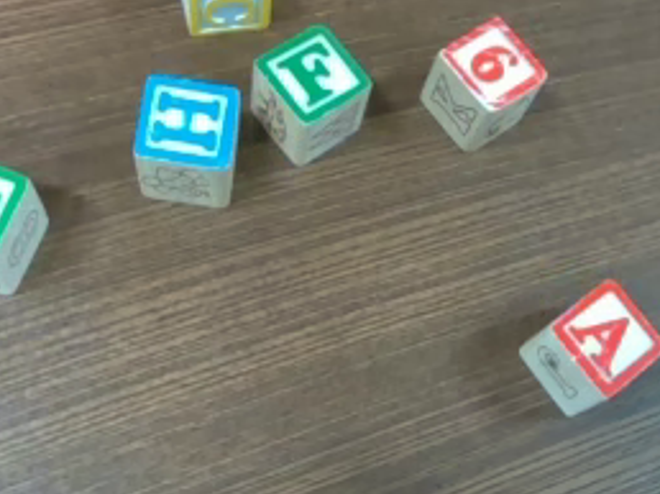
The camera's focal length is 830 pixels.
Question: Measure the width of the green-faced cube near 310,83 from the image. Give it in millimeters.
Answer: about 39 mm

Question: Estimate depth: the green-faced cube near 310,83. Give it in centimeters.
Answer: about 27.7 cm

